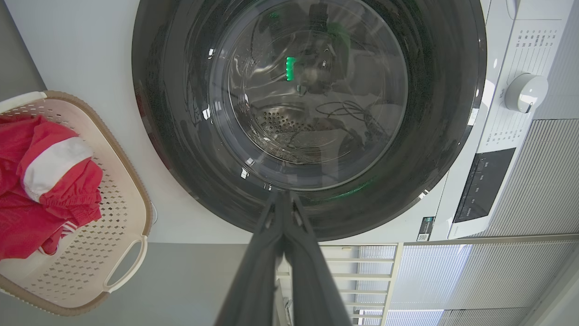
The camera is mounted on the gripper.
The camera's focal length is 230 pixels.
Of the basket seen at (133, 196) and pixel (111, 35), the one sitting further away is the basket seen at (133, 196).
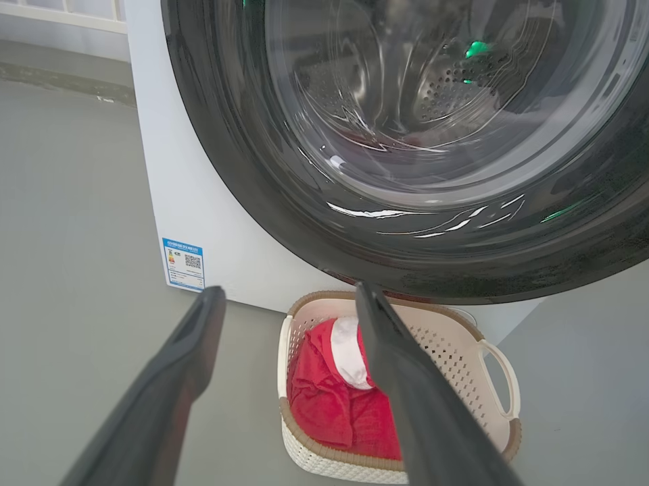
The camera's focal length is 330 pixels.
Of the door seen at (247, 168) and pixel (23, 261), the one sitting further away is pixel (23, 261).
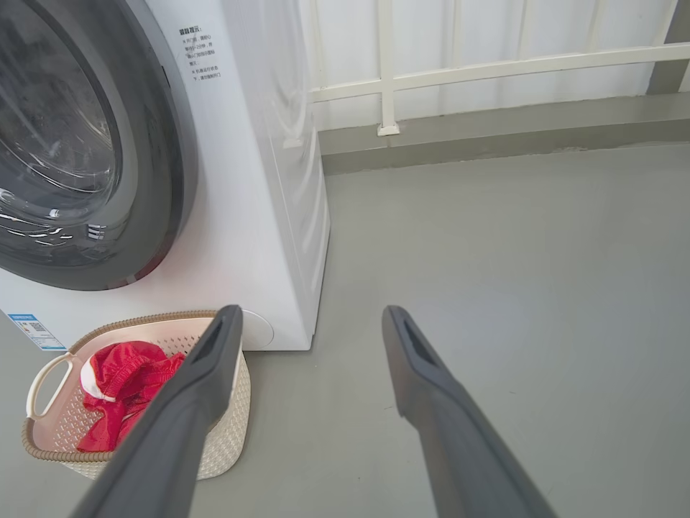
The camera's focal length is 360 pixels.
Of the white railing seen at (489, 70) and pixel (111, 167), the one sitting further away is the white railing seen at (489, 70).
